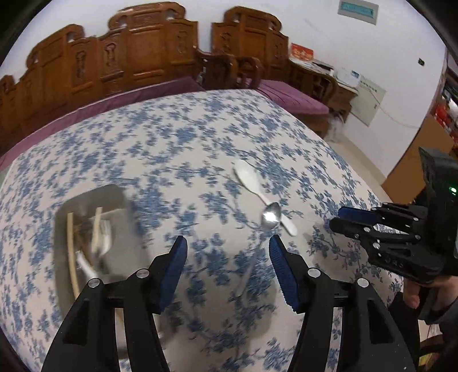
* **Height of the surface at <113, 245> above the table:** 0 mm
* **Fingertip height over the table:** 94 mm
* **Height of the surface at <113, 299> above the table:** 138 mm
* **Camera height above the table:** 218 mm
